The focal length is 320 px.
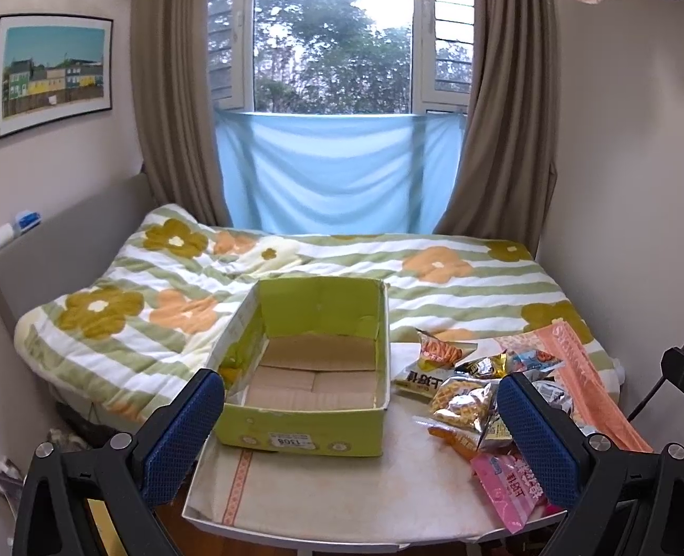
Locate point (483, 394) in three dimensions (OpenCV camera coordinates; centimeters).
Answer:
(19.8, 16.4, 40.3)

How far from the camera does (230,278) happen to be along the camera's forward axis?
121.5cm

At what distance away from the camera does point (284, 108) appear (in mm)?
1449

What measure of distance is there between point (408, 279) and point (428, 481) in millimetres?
885

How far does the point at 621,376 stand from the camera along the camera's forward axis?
735 mm

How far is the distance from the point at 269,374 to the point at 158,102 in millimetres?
1432

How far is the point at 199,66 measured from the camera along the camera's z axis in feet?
3.892

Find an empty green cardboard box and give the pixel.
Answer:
[310, 375]

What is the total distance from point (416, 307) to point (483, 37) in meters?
1.237

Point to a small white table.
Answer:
(342, 490)

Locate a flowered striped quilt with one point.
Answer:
[415,280]

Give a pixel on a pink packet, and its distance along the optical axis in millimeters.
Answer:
(512, 488), 288 millimeters

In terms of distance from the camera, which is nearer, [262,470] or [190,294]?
[262,470]

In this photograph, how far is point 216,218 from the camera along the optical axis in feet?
5.070

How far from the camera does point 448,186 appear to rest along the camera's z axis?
155.5cm

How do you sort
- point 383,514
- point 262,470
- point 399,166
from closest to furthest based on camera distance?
point 383,514
point 262,470
point 399,166

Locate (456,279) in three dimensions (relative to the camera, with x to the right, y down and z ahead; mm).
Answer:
(435, 5, 1182)

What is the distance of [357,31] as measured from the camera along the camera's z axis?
126.1 centimetres

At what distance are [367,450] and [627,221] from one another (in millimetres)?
1069

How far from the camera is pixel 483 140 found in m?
1.275

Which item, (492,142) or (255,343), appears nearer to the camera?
(255,343)
